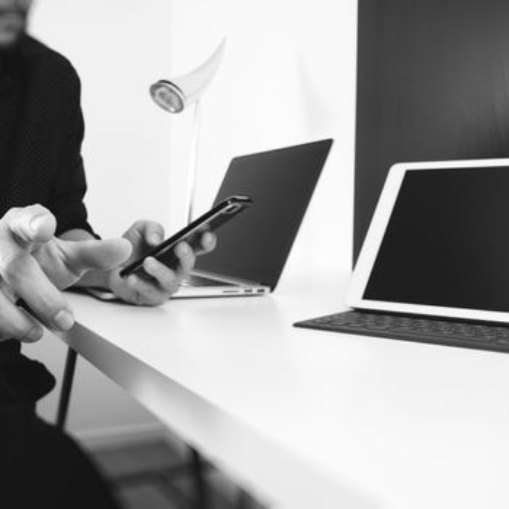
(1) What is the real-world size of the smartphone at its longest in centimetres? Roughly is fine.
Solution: 14 cm
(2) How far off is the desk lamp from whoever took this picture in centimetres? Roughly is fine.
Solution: 120 cm
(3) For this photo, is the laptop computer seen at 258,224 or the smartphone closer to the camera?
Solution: the smartphone
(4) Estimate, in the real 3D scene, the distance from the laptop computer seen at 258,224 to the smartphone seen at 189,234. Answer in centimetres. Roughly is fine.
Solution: 21 cm
